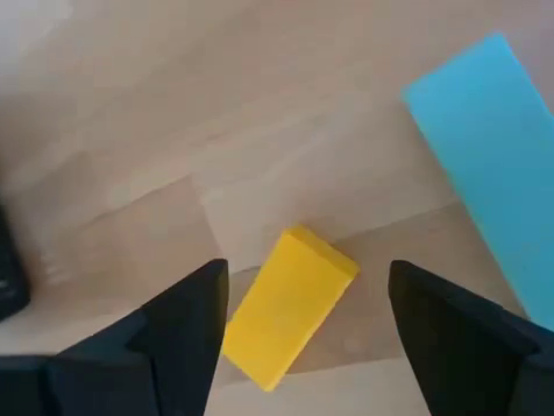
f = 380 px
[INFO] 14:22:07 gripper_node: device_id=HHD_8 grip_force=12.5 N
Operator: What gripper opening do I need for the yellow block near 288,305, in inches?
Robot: roughly 1.1 inches
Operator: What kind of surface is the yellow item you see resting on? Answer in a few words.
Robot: A light wooden surface
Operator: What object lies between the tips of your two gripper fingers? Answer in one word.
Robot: Block
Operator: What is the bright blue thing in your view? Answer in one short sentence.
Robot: It is a flat-faced, rectangular block.
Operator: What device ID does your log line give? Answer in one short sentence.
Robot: The device ID is HHD_8.
